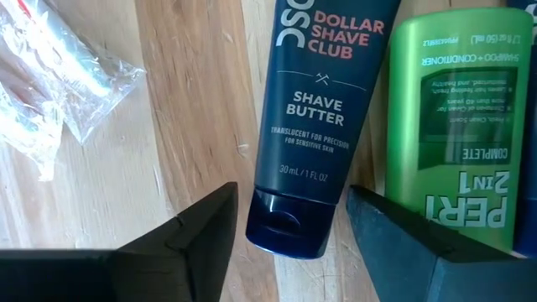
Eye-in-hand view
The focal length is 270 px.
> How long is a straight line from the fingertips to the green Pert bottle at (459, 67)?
About 2.8 in
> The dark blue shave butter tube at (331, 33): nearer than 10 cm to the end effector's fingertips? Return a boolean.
True
